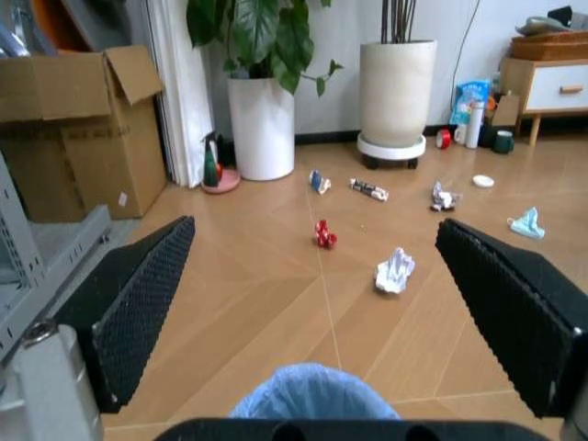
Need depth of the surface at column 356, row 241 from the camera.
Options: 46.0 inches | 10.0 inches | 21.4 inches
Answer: 46.0 inches
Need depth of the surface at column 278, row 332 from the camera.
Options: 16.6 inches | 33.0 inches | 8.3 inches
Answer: 33.0 inches
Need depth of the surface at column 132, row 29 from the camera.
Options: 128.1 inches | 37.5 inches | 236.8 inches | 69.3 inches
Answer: 69.3 inches
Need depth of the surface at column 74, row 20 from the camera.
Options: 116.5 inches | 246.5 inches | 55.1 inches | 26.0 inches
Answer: 55.1 inches
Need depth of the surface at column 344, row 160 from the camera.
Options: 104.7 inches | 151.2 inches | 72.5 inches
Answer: 72.5 inches
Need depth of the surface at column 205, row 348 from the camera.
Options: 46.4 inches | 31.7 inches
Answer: 31.7 inches
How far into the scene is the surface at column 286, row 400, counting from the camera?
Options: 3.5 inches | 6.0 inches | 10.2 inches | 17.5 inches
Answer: 17.5 inches
